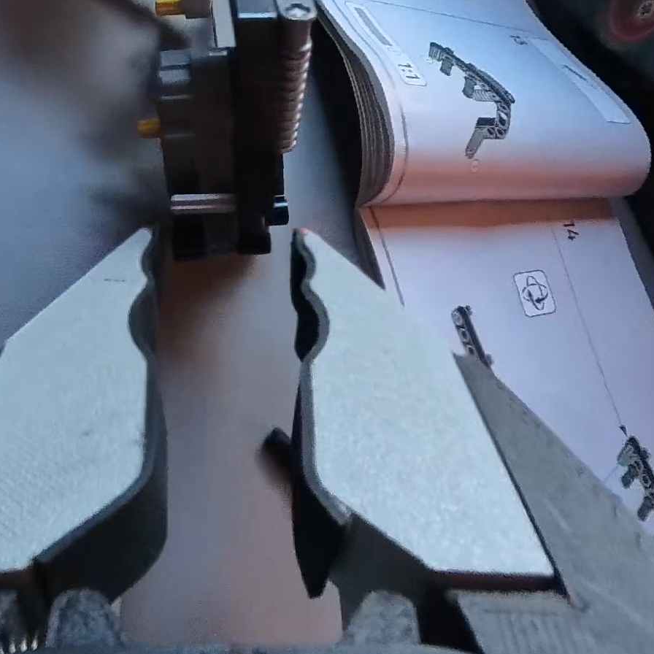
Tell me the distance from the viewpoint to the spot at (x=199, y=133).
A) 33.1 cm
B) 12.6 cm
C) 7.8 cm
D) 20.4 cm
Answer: B) 12.6 cm
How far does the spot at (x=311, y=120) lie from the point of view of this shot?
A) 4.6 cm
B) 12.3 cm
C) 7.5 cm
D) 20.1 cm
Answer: D) 20.1 cm
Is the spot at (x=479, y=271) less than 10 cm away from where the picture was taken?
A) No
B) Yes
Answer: A) No
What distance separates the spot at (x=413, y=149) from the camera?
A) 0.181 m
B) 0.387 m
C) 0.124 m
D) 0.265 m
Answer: A) 0.181 m
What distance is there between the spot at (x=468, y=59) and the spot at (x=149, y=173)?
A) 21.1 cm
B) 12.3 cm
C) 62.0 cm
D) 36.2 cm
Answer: B) 12.3 cm
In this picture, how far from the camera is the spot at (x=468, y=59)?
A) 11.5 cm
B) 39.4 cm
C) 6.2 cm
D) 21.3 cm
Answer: D) 21.3 cm
